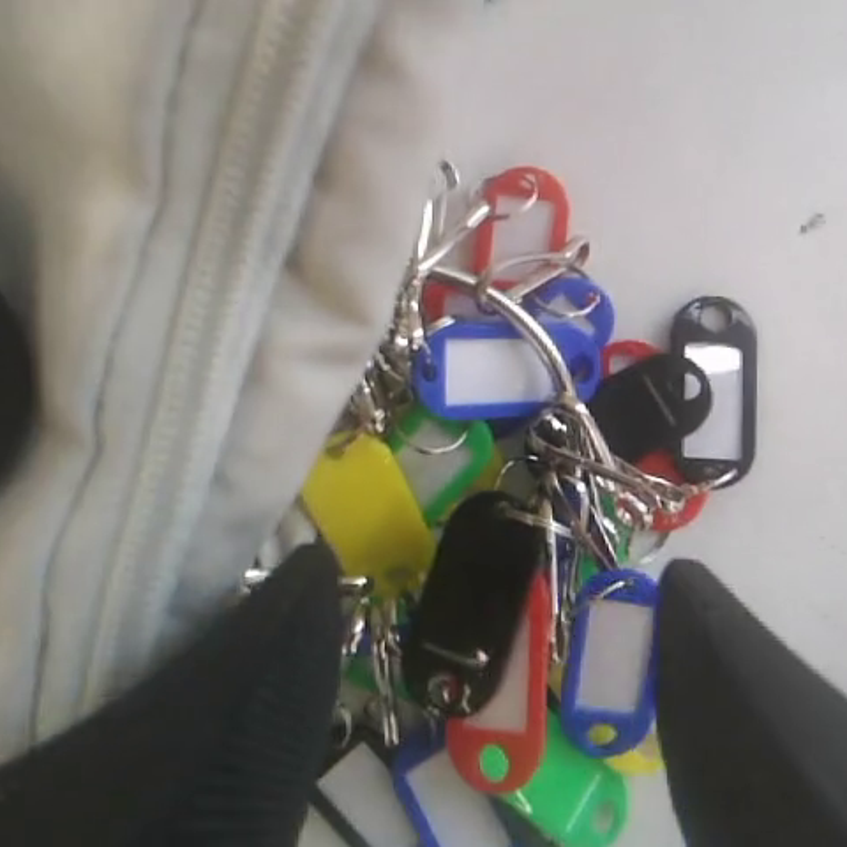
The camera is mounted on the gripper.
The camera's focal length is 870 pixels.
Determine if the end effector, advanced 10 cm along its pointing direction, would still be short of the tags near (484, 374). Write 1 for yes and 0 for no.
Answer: 0
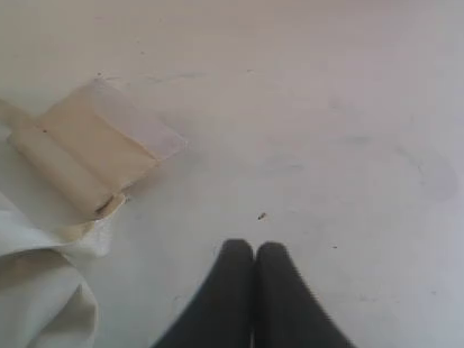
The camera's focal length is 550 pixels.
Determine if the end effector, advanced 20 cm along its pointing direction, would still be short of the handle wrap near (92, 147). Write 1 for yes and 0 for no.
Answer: 1
